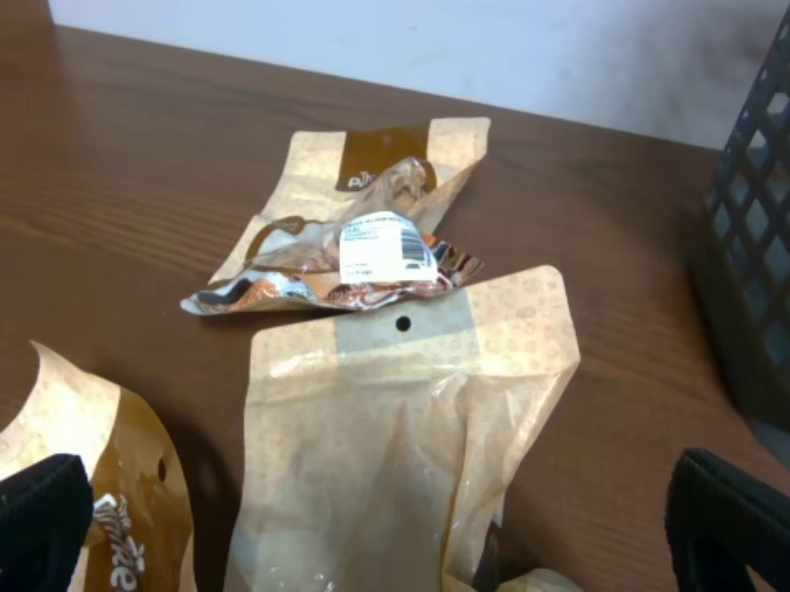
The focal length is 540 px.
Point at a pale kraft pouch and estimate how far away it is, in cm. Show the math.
Location: (396, 414)
Edge pixels: (246, 430), (540, 430)
Apparent size = 540 - 246 = 294 px
Real size ≈ 12.4 cm
Depth = focal length · real size / apparent size = 540 · 12.4 / 294 = 22.8 cm
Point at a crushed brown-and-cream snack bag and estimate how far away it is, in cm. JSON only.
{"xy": [337, 249], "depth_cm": 28.8}
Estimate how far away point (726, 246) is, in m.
0.30
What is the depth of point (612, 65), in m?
0.50
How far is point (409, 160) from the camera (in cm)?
34.9
